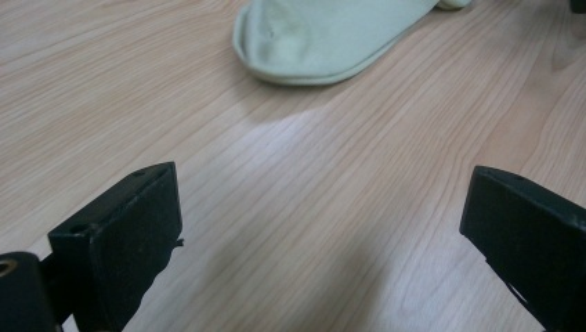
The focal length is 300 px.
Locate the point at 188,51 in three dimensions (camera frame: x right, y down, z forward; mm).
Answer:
(-59, -65, 169)

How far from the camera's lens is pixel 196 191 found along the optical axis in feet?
0.43

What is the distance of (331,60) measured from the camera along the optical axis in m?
0.17

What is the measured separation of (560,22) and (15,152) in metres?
0.34

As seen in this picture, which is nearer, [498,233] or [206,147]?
[498,233]

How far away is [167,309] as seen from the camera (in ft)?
0.36

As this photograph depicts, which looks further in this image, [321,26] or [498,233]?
[321,26]

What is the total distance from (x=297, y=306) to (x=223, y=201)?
0.171ft

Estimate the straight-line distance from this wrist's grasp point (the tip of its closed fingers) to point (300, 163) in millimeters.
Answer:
30

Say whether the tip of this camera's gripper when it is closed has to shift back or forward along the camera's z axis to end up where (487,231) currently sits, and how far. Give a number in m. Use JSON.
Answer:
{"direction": "back", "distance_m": 0.031}

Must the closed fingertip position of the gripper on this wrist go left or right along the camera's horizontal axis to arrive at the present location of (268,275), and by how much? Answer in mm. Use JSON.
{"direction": "left", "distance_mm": 19}

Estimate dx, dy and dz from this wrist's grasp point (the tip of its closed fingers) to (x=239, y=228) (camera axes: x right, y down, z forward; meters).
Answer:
(-0.032, 0.019, 0.011)

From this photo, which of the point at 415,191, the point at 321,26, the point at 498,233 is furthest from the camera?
the point at 321,26

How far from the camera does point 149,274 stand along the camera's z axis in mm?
74

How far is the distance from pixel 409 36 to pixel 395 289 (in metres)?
0.15

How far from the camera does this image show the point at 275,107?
0.16 m

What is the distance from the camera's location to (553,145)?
159 millimetres

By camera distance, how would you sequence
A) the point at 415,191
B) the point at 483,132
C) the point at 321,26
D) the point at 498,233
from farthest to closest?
the point at 321,26 → the point at 483,132 → the point at 415,191 → the point at 498,233

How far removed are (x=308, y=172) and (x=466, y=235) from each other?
69 millimetres

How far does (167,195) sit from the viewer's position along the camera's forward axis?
0.272 feet

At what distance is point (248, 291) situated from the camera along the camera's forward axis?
0.11 metres

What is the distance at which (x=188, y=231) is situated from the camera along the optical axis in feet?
0.40

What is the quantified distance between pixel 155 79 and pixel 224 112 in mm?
43

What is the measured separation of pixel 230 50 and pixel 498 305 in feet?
0.58

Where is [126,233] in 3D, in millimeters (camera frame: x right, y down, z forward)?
(-36, 15, 65)

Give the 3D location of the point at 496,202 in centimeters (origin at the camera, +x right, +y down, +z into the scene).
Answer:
(5.3, 1.0, 7.8)

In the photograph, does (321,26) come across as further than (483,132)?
Yes
